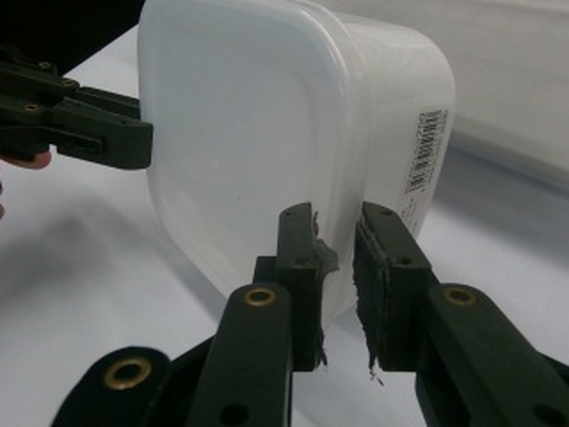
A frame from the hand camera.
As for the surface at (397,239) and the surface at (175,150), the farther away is the surface at (175,150).
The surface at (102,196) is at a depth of 11.8 in.
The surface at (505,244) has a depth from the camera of 7.5 in.
